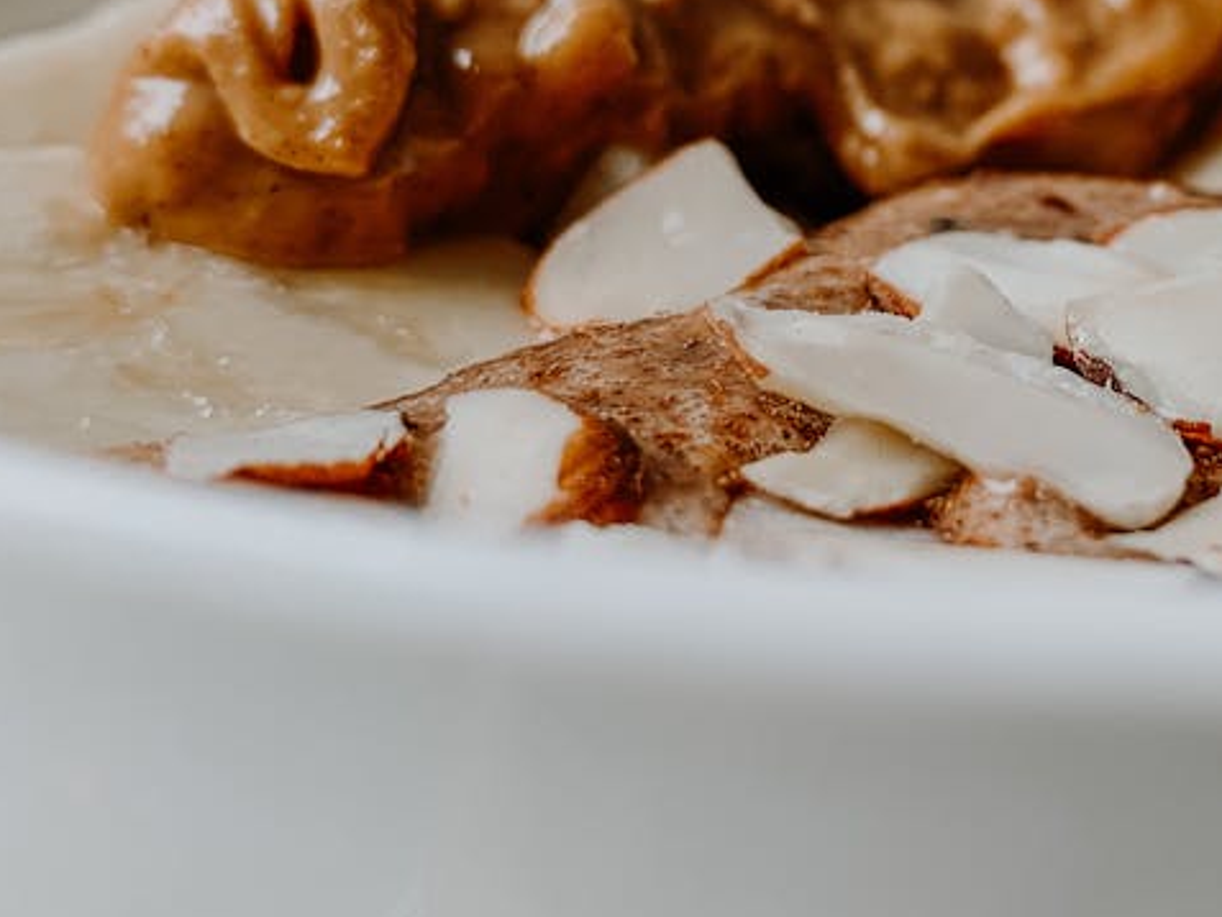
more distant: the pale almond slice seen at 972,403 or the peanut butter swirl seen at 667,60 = The peanut butter swirl.
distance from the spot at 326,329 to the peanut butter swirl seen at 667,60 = 1.0 inches.
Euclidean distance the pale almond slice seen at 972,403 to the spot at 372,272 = 1.9 inches.
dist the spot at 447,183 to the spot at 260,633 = 2.7 inches.
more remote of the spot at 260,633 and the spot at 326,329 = The spot at 326,329.
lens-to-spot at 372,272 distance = 8.1 inches.
